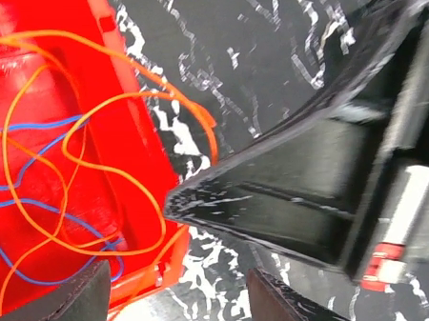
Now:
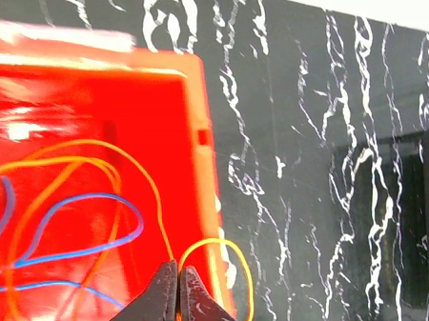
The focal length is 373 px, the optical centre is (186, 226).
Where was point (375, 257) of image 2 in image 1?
hidden
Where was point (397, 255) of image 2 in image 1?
hidden
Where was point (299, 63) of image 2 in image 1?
out of view
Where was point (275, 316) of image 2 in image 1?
hidden
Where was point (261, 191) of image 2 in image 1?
[219, 84]
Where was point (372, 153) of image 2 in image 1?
[338, 26]
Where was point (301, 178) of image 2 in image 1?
[260, 64]
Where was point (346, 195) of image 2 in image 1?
[316, 73]
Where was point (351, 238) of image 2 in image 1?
hidden
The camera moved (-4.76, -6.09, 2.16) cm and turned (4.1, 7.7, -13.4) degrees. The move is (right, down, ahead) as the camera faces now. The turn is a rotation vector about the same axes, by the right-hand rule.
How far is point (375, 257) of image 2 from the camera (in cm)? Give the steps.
Match in image 1: hidden, so can't triangulate
Depth ≈ 36.4 cm
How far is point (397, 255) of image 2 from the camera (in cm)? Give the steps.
Match in image 1: hidden, so can't triangulate
Depth ≈ 38.6 cm
